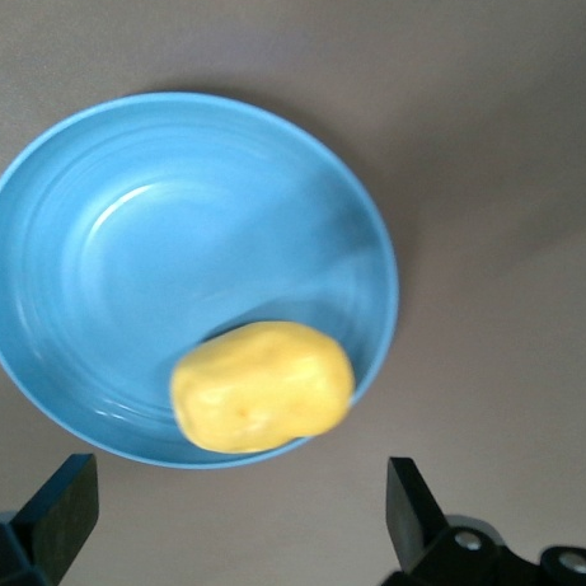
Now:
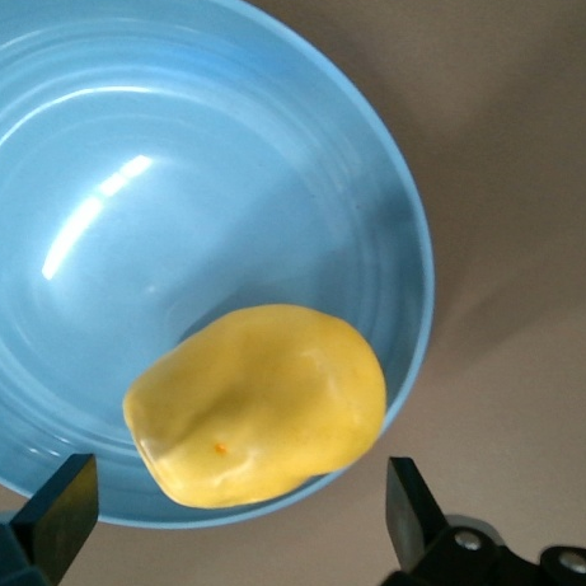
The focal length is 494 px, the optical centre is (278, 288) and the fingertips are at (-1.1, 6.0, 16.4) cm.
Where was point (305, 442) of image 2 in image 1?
[299, 415]
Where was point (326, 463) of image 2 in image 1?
[310, 429]
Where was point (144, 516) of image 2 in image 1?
[183, 460]
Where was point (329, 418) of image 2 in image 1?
[318, 401]
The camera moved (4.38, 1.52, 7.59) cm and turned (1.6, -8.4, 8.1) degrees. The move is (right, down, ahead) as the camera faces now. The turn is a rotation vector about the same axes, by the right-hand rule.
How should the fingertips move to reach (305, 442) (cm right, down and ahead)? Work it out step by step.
In image 1: (299, 415)
Lens distortion: small
Without the rotation = (299, 415) rotated by (-1.6, 8.4, -8.1) degrees = (392, 423)
Shift in x = 392 − 305 = 87 px
Pixels from centre = 392 − 278 = 114 px
Depth = (focal length × move right − pixels from centre × move ahead) ÷ shift = (494 × 4.38 − 114 × 7.59) ÷ 87 = (2163.72 − 865.26) ÷ 87 = 1298.46 ÷ 87 = 14.9 cm
Right of the camera = (x − centre x) × depth ÷ focal length = (305 − 278) × 14.9 ÷ 494 = 0.8 cm
Down from the camera = (y − centre y) × depth ÷ focal length = (442 − 288) × 14.9 ÷ 494 = 4.6 cm
Offset = (right, down, depth) − fingertips = (0.8, 4.6, 14.9) − (-1.1, 6.0, 16.4) = (1.9, -1.4, -1.5) cm
Between the fingers? maybe
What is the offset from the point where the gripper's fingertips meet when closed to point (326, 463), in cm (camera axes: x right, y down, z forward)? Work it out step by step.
In image 1: (310, 429)
Lens distortion: small
Without the rotation = (310, 429) rotated by (-1.6, 8.4, -8.1) degrees = (406, 436)
Shift in x = 406 − 326 = 80 px
Pixels from centre = 406 − 278 = 128 px
Depth = (focal length × move right − pixels from centre × move ahead) ÷ shift = (494 × 4.38 − 128 × 7.59) ÷ 80 = (2163.72 − 971.52) ÷ 80 = 1192.2 ÷ 80 = 14.9 cm
Right of the camera = (x − centre x) × depth ÷ focal length = (326 − 278) × 14.9 ÷ 494 = 1.4 cm
Down from the camera = (y − centre y) × depth ÷ focal length = (463 − 288) × 14.9 ÷ 494 = 5.3 cm
Offset = (right, down, depth) − fingertips = (1.4, 5.3, 14.9) − (-1.1, 6.0, 16.4) = (2.5, -0.7, -1.5) cm
Between the fingers? maybe
